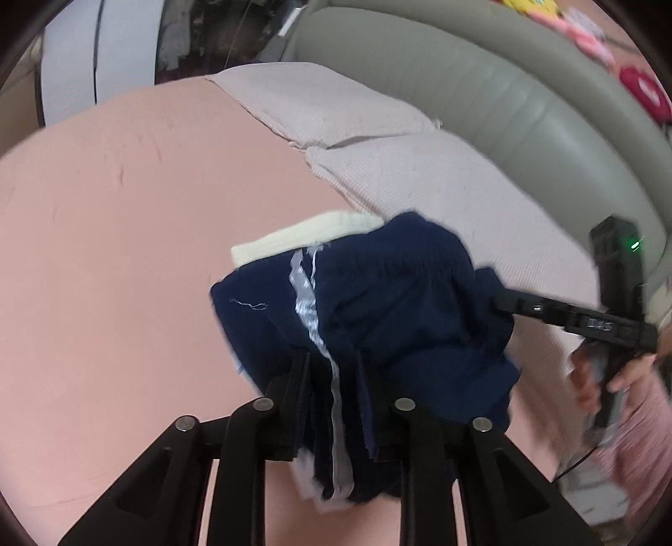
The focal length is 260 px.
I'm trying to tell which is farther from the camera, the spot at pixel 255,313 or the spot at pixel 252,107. The spot at pixel 252,107.
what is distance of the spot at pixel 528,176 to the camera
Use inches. Approximately 19.2 inches.
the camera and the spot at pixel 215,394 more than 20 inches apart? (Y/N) N.
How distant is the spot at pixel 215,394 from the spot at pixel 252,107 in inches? About 24.2 inches, straight-line.
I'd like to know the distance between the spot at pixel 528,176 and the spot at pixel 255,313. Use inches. Looks like 28.4 inches.
